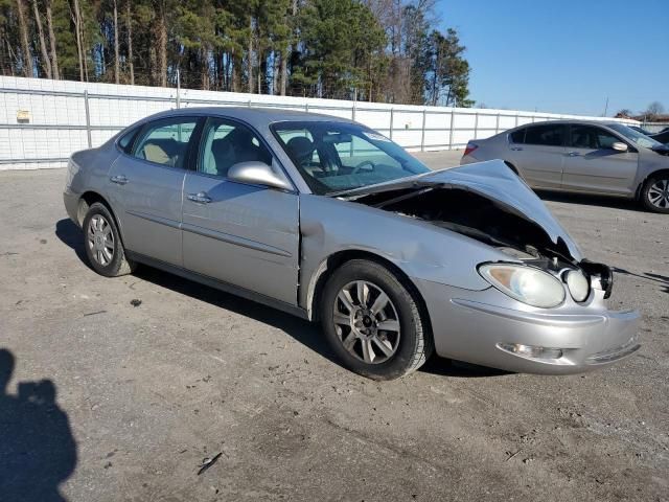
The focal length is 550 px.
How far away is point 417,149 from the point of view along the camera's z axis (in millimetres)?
23891

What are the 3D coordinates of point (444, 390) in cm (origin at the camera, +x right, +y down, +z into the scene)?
(64, 82, 321)

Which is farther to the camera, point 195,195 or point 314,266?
point 195,195

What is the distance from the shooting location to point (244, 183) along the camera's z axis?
371 cm

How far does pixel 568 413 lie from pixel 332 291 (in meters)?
1.47

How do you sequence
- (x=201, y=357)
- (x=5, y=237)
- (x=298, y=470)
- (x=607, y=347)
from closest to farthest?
(x=298, y=470), (x=607, y=347), (x=201, y=357), (x=5, y=237)

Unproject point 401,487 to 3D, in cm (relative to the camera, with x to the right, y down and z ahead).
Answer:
(29, 102, 236)

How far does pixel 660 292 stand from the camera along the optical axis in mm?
5059

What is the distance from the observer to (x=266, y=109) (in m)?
4.47

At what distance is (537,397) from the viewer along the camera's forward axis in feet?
10.4

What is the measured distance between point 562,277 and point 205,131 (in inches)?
109

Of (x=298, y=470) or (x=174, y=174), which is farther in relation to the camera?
(x=174, y=174)

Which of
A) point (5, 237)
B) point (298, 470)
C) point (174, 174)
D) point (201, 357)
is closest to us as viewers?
point (298, 470)

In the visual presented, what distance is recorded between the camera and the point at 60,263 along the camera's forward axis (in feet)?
18.2

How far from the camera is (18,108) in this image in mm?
13047

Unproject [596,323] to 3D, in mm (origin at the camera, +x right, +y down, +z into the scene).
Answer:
(1350, 375, 2828)

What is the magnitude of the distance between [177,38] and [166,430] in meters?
31.4

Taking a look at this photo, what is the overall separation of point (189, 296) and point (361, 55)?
4040 centimetres

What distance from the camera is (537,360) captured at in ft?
9.19

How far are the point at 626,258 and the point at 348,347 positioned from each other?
4.49 meters

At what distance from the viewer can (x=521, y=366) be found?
284 centimetres

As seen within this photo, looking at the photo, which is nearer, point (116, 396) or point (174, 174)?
point (116, 396)

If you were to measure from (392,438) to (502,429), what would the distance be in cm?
59
